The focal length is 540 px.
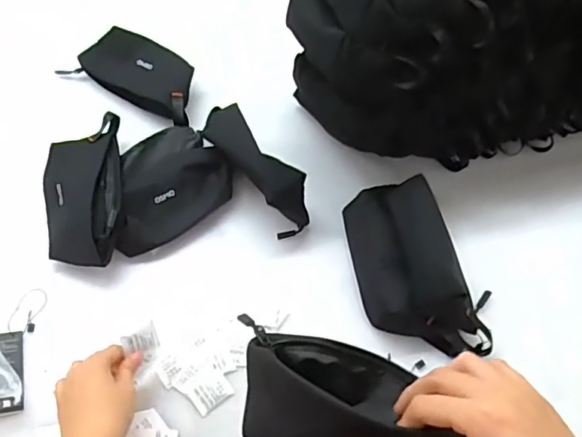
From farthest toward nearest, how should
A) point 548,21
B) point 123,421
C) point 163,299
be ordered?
point 163,299 > point 548,21 > point 123,421

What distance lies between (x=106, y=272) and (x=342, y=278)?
289 mm

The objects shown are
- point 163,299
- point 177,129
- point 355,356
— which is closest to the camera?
point 355,356

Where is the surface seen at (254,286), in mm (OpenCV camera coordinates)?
(-44, 82, 645)

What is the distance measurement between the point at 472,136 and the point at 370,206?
0.145m

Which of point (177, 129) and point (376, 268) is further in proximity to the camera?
point (177, 129)

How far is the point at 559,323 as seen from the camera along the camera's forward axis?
61.9cm

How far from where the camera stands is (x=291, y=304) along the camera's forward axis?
63.2cm

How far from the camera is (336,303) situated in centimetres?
63.2

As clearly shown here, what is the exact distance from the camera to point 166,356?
59.3 cm

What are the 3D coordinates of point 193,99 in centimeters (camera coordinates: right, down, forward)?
(-13.9, -16.9, 75.3)

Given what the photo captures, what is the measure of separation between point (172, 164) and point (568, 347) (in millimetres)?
510

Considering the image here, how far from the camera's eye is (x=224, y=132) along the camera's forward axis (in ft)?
2.152

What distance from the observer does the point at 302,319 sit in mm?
625

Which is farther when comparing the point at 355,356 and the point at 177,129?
the point at 177,129

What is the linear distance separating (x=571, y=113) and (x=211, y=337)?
0.552 metres

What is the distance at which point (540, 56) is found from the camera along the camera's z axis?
0.604 meters

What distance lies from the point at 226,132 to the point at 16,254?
312 millimetres

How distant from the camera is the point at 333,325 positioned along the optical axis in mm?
622

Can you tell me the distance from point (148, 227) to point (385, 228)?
28.7cm

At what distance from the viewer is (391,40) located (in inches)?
21.32

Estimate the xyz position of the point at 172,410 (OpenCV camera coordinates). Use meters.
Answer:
(-0.128, 0.207, 0.572)
